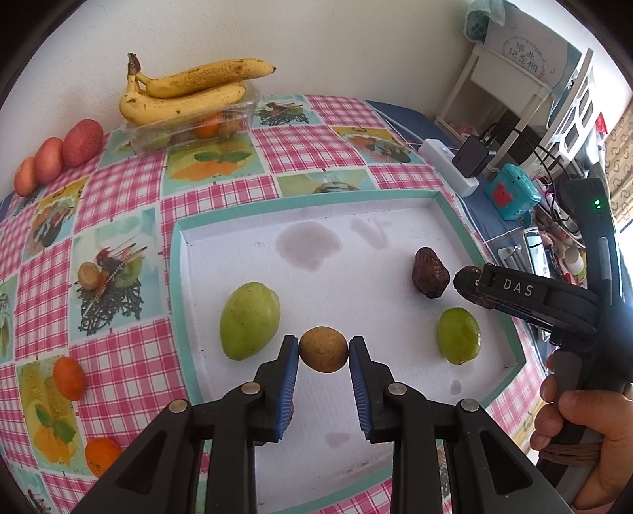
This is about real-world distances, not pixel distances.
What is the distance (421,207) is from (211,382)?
290 mm

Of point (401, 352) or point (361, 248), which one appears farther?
point (361, 248)

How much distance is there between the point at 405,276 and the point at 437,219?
109 millimetres

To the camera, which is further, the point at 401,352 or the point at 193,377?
the point at 401,352

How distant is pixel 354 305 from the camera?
0.658 feet

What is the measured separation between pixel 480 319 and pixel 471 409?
8.42 inches

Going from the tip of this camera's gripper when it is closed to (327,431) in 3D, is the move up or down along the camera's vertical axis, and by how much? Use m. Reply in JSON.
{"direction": "down", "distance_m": 0.076}

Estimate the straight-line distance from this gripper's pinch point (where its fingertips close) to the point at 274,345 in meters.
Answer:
0.06

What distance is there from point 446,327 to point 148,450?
0.690 ft

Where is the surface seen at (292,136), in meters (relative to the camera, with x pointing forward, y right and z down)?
(0.292, -0.039, -0.196)

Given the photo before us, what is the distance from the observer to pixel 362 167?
0.914ft

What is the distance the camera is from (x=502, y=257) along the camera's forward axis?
287 mm

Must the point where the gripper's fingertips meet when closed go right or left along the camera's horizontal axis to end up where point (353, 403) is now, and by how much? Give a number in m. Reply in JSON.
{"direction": "right", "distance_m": 0.025}

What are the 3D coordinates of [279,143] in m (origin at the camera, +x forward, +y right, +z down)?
(0.275, -0.053, -0.173)

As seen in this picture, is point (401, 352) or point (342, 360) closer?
point (342, 360)

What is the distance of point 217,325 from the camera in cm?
16.9

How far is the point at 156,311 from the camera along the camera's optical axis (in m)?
0.16

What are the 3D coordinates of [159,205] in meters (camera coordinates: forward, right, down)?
(0.199, -0.164, -0.074)

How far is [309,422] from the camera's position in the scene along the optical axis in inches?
5.97

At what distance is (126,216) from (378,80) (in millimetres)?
532

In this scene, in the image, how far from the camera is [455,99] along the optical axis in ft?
1.50

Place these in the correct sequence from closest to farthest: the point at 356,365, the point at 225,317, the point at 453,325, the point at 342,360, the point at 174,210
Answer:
the point at 356,365 < the point at 342,360 < the point at 225,317 < the point at 453,325 < the point at 174,210

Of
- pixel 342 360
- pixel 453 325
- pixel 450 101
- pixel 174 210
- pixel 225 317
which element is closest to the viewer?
pixel 342 360

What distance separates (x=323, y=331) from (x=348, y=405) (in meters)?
0.08

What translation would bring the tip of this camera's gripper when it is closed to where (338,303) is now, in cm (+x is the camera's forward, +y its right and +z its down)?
(6.7, 1.5, -1.4)

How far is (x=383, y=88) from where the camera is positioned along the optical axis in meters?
0.41

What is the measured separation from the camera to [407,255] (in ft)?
0.78
